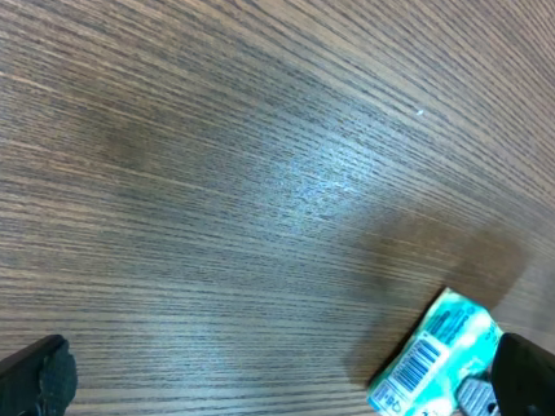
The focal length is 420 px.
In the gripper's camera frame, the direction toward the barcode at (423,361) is down.
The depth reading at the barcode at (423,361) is 21 cm.
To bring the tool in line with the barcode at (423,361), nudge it right.
